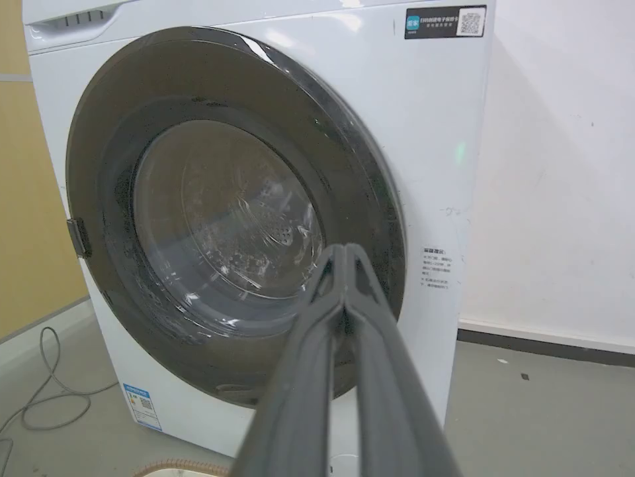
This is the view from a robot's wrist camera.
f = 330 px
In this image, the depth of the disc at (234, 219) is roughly 48.0 cm.
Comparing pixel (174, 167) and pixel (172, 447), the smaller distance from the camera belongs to pixel (174, 167).
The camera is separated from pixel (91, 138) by 42.1 cm.
